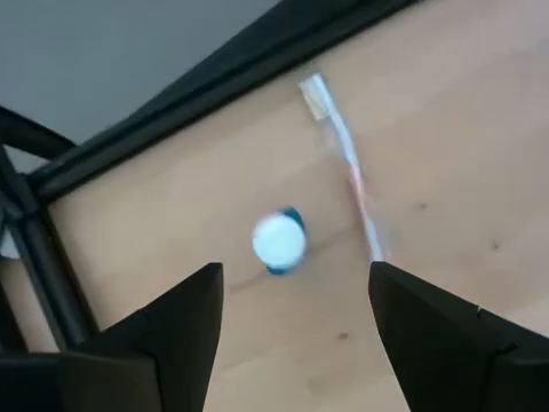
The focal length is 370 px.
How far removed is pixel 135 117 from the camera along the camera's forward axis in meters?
0.241

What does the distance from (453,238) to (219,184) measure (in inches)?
6.03

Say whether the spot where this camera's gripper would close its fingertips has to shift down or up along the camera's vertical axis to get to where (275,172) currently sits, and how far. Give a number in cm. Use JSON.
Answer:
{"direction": "up", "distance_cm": 4.2}

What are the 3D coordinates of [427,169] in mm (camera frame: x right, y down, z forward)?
(97, -23, 240)

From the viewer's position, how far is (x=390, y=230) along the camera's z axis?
23.7 cm

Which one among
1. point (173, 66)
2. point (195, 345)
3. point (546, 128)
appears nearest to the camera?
point (195, 345)

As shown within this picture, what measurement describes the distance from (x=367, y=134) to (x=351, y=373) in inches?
5.96

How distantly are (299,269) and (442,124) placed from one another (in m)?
0.131

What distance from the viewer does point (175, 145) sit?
0.252 meters

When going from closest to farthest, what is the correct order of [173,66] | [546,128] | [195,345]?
1. [195,345]
2. [546,128]
3. [173,66]

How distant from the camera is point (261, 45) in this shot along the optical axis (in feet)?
0.794

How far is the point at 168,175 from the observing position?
25.0cm

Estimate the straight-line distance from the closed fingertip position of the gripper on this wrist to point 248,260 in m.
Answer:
0.133

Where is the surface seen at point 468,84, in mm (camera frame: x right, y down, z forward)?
(126, -79, 244)

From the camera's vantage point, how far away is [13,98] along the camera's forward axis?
1.161 meters

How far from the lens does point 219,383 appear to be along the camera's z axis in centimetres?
23.2

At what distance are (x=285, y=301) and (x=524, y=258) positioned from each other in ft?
0.489

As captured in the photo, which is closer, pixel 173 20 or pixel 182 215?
pixel 182 215

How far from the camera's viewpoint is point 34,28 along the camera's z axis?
118.4 centimetres

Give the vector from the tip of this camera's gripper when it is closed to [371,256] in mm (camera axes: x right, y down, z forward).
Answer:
(55, 12, 126)

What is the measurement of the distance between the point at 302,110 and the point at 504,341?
0.207 meters

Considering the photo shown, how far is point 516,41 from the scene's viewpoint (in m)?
0.246

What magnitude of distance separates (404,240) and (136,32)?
1.189 metres

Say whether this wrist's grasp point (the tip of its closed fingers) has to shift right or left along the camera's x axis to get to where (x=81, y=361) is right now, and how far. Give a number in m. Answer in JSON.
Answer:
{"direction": "left", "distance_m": 0.026}

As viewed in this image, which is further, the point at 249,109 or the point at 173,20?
the point at 173,20

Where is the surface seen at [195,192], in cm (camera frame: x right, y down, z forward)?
(-5.4, -0.9, 24.7)

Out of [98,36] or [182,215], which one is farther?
[98,36]
